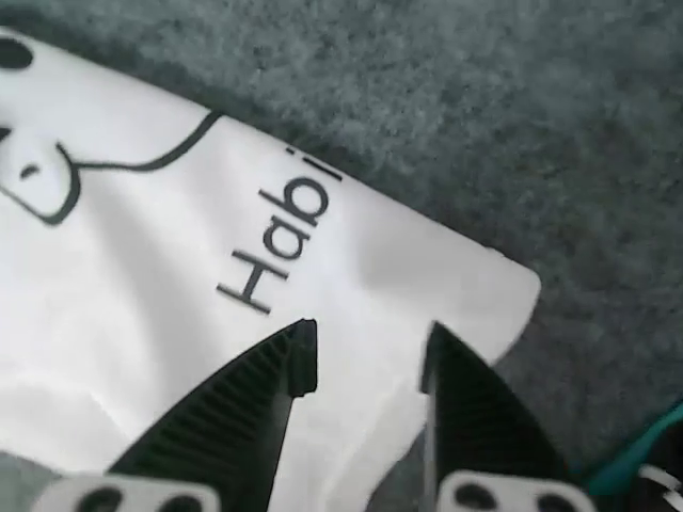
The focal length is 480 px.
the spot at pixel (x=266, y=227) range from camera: 6 inches
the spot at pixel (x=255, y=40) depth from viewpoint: 5 inches
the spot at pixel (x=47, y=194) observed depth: 6 inches
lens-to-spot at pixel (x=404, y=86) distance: 5 inches
